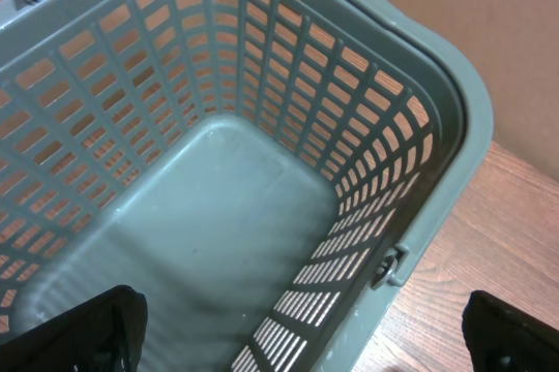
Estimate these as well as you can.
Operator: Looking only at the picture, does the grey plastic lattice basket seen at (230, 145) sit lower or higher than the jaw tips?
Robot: Higher
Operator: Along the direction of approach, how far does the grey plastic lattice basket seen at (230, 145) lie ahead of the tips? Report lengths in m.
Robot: Roughly 0.375m
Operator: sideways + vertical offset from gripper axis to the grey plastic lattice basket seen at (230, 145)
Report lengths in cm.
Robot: 9.9cm left and 8.2cm down
